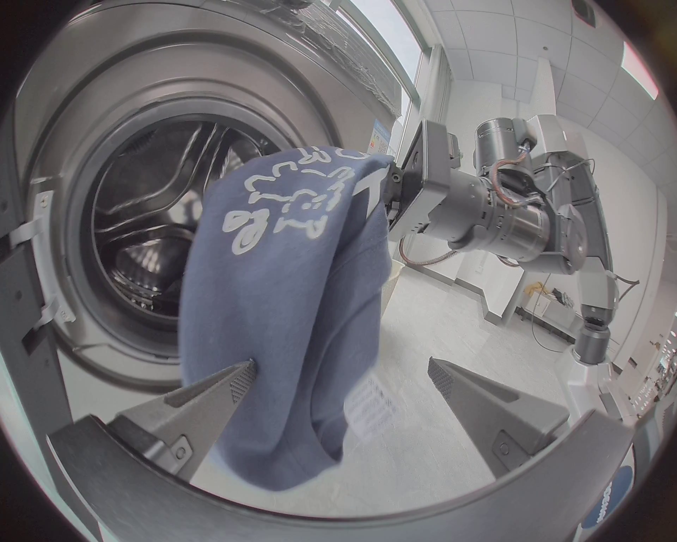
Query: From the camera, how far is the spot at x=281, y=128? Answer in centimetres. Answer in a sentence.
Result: The spot at x=281, y=128 sits 17.3 centimeters from the camera.
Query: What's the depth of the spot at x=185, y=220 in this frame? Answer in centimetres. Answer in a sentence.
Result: From where the picture was taken, the spot at x=185, y=220 is about 33.8 centimeters away.
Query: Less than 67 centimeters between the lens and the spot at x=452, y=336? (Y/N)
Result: N.
